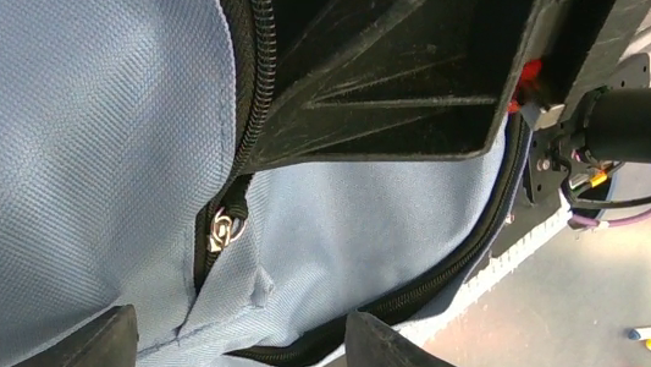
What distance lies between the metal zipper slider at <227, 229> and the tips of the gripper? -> Looks like 2.9 cm.
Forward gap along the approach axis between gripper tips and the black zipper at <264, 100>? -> Approximately 2.6 cm.
